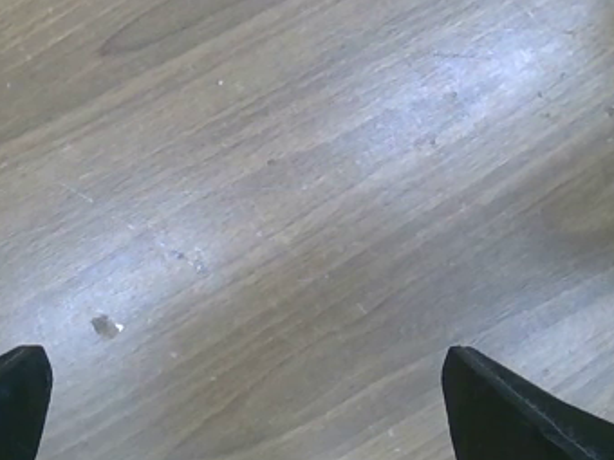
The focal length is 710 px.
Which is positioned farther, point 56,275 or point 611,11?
point 611,11

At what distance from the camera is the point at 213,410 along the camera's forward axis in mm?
265

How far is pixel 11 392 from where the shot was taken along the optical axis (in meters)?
0.126

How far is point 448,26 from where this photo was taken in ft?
0.921

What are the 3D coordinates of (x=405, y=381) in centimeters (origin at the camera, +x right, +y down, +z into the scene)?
(3.8, 5.9, 27.2)

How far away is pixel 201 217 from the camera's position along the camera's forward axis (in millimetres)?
269

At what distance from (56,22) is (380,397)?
18.9 cm

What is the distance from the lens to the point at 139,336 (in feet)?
0.868

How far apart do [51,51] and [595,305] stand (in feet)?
0.759

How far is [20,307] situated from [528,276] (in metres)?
0.195

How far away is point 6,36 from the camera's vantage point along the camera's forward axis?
0.267 metres

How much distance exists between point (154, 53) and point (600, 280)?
194 mm

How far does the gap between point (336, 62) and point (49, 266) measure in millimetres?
134

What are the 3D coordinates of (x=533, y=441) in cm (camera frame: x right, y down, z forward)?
(3.2, 3.0, 10.1)

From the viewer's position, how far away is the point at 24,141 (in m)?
0.265

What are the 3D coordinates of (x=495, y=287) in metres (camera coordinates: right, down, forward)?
(0.073, 0.023, 0.277)

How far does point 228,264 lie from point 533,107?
13.3 centimetres

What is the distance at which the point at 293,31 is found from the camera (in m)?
0.276

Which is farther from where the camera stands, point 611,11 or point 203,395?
point 611,11

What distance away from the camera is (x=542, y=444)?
3.84 inches
